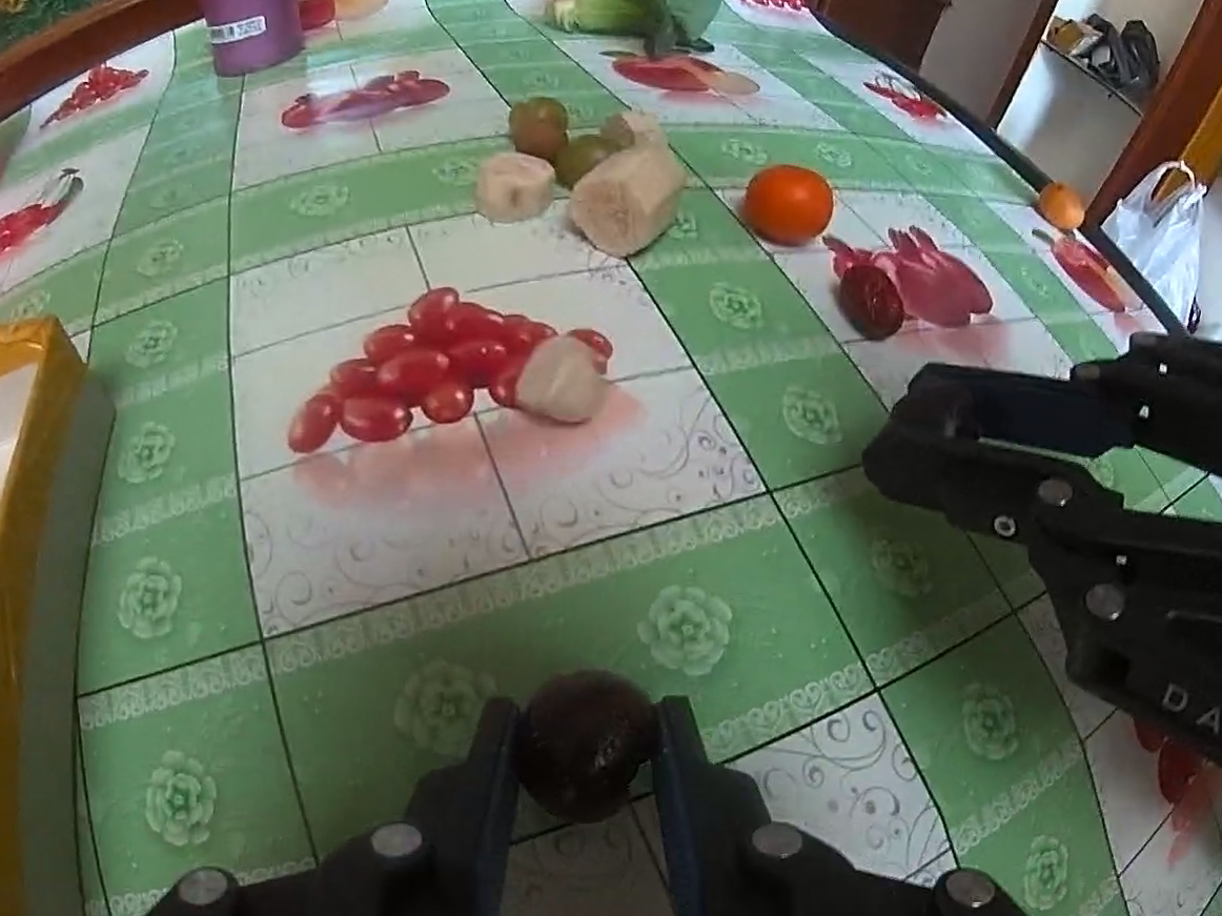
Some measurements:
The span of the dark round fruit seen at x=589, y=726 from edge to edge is 2.2 centimetres.
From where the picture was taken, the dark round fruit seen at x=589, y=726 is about 10.7 centimetres away.
